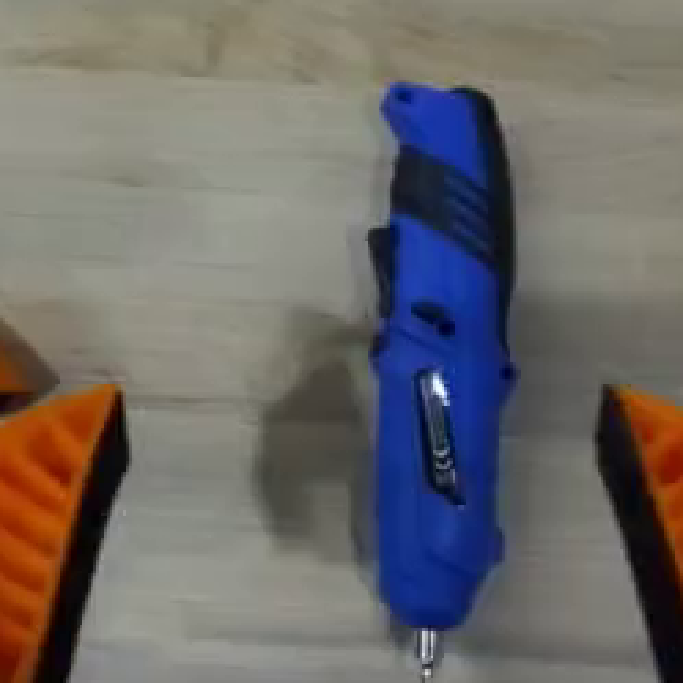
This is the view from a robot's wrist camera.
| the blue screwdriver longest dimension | 226 mm |
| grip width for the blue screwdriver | 51 mm |
